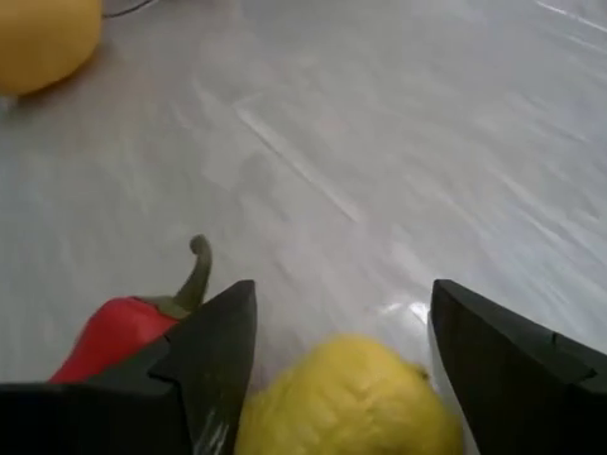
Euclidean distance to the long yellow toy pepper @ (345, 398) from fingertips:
0.027 m.
